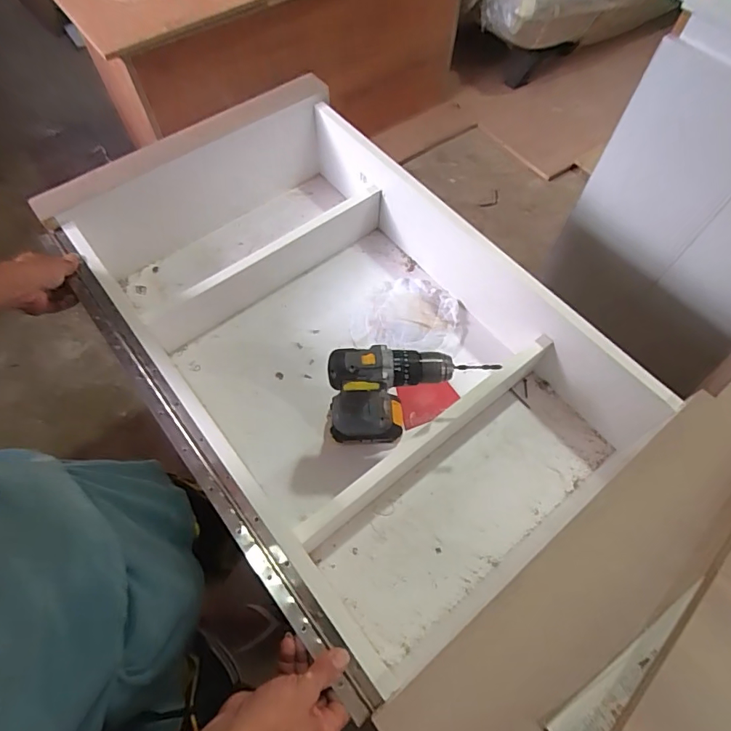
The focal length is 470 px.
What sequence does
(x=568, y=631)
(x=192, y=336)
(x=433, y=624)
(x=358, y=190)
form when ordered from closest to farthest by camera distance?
(x=568, y=631) < (x=433, y=624) < (x=192, y=336) < (x=358, y=190)

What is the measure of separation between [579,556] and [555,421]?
298 millimetres

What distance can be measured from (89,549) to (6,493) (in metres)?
0.103

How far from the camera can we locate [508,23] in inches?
68.87

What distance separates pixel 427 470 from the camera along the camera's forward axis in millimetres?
748

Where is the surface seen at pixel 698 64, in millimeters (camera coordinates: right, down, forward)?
(627, -567, 893)

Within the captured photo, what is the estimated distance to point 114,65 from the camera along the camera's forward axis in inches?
47.80

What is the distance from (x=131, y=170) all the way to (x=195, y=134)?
125mm

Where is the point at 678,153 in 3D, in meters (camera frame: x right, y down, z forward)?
(0.670, -0.454, 1.017)

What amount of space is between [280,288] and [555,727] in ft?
2.420

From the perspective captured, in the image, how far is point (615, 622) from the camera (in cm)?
49.3

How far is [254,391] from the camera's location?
31.85 inches

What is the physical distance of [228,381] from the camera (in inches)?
32.08

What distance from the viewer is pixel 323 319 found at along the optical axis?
2.853ft

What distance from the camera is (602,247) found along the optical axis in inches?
49.38

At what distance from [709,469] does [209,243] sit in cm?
88.5

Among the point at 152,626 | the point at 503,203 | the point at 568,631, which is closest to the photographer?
the point at 152,626

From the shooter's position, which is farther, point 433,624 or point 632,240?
point 632,240

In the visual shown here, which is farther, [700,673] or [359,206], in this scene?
[359,206]

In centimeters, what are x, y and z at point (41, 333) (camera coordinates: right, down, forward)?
(-97.8, -9.7, 143.1)

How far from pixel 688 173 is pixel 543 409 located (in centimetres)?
67.1

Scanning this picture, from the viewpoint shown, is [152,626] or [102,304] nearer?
[152,626]

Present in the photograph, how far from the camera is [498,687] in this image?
46.9 centimetres
